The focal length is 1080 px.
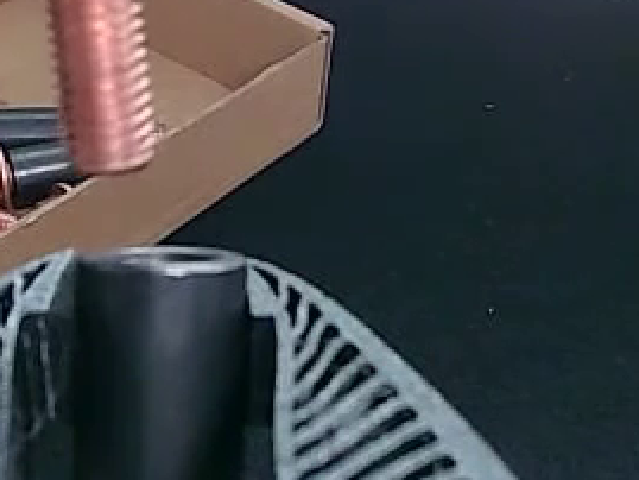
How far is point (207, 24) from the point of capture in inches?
15.04

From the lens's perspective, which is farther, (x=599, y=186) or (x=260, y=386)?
(x=599, y=186)

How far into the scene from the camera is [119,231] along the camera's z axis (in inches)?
11.97

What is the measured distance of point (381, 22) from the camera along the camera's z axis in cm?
46.6

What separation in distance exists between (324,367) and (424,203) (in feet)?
0.87

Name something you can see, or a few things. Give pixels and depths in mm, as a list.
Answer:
- black sleeve [157,431]: 114 mm

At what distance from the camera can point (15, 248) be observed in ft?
0.88

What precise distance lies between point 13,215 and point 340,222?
10.6cm

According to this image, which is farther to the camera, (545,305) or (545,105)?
(545,105)

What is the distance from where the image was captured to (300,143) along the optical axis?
0.38 meters

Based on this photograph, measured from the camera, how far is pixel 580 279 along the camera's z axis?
34.8cm

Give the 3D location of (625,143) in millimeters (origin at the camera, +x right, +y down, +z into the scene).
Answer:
(110, -36, 407)

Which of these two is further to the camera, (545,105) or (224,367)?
(545,105)

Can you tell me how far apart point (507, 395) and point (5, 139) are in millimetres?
169

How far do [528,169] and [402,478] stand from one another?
0.997ft

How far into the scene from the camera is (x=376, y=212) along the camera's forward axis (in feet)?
1.20

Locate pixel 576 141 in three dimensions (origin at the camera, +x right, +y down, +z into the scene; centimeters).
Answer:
(9.3, -3.7, 40.6)

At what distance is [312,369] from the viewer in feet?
0.35
